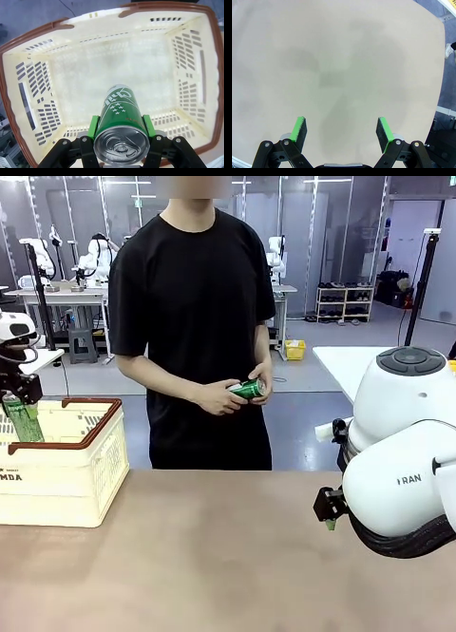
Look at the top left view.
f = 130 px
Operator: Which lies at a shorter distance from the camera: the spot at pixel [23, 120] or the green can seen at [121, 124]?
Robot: the green can seen at [121, 124]
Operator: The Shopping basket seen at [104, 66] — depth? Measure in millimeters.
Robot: approximately 350 millimeters
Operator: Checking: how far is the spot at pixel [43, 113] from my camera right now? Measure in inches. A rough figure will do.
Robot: approximately 11 inches
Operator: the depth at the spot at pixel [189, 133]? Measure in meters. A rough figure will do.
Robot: approximately 0.23 meters
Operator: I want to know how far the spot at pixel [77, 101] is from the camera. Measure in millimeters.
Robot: approximately 371 millimeters
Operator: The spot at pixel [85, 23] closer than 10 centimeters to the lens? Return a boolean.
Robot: false
